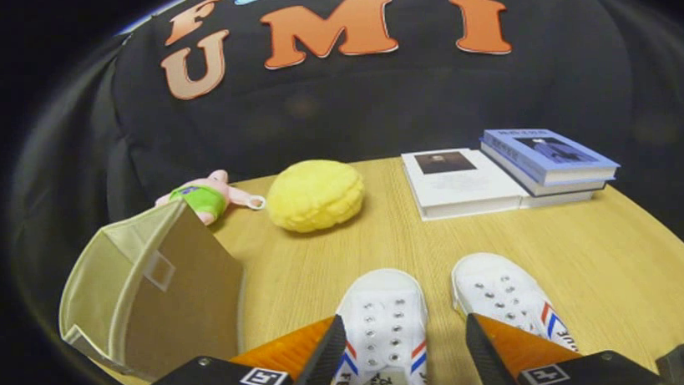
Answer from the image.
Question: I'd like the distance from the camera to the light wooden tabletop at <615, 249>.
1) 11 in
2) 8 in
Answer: 2) 8 in

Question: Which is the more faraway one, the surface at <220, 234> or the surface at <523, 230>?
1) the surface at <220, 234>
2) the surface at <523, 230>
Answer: 1) the surface at <220, 234>

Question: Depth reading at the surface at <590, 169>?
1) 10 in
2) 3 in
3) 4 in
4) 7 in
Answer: 1) 10 in

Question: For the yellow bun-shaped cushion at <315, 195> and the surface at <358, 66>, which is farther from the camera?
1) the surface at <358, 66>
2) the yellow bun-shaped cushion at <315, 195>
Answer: 1) the surface at <358, 66>

